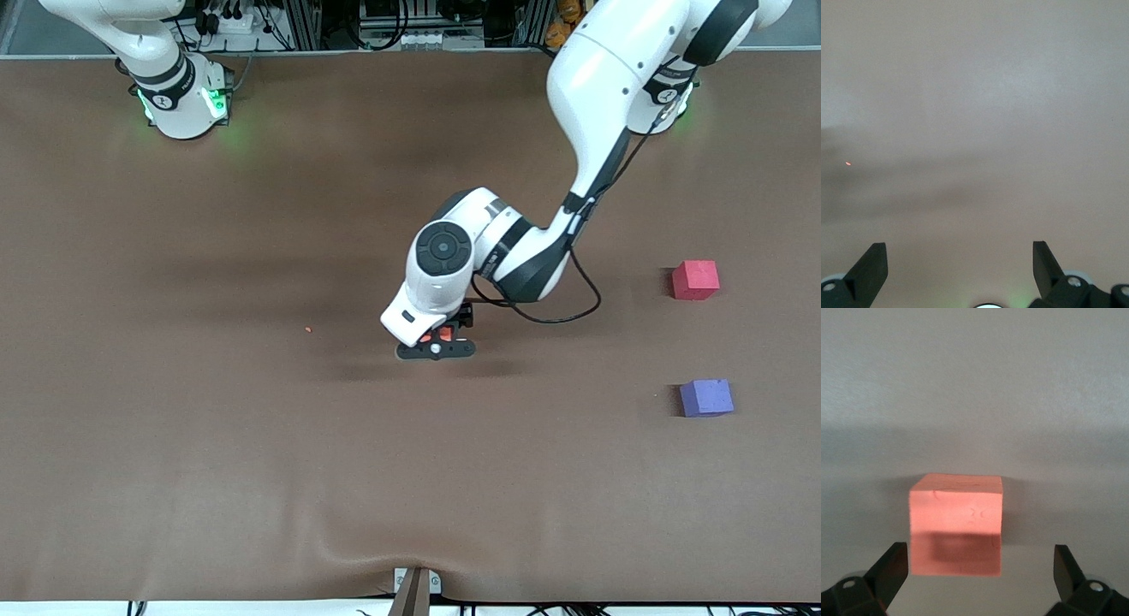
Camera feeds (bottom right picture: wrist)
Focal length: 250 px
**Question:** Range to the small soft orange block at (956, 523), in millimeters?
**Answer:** 161 mm

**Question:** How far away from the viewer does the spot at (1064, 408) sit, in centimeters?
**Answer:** 20.0 cm

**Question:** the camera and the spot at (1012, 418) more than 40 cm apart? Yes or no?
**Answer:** no

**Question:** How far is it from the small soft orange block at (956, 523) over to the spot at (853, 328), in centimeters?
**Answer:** 16.9 cm

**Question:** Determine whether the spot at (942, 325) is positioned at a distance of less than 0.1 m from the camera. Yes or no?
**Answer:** no

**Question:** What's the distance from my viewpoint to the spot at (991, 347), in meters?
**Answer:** 0.196 m

